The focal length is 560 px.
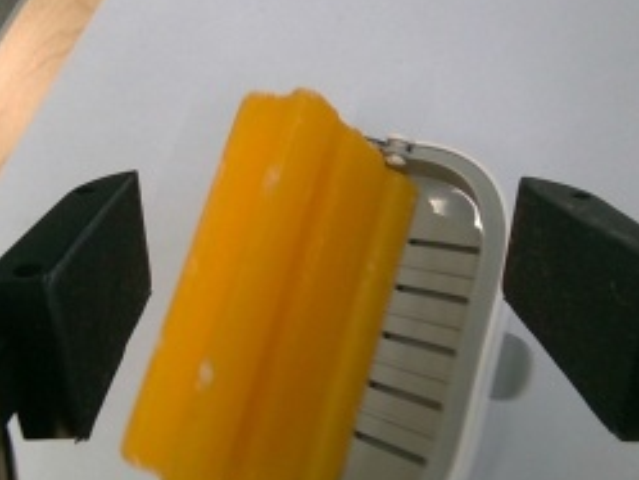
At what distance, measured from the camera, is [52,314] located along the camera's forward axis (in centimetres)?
7.3

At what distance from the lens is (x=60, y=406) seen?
7.8 centimetres

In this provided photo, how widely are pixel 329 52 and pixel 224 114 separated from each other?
5.6 cm

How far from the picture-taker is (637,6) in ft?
0.790

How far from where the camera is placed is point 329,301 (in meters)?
0.178

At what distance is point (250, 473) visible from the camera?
0.161m

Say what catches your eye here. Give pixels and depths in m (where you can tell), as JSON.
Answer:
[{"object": "orange soap bar", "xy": [286, 304], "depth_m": 0.169}, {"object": "soap dish", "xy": [445, 342]}]

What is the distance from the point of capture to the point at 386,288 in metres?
0.189

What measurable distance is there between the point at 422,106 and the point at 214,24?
4.30 inches

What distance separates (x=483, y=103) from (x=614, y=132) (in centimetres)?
5.3

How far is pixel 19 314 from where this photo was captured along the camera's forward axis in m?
0.072

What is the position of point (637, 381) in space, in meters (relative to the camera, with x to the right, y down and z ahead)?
(0.045, 0.020, 0.081)

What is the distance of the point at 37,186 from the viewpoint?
0.852 ft

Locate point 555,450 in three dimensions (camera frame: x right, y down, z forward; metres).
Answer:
(0.085, 0.076, 0.208)

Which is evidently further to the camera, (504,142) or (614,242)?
(504,142)

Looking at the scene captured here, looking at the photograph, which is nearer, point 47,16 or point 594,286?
point 594,286

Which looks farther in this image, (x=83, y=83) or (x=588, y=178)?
(x=83, y=83)

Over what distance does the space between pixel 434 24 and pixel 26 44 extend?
222 mm
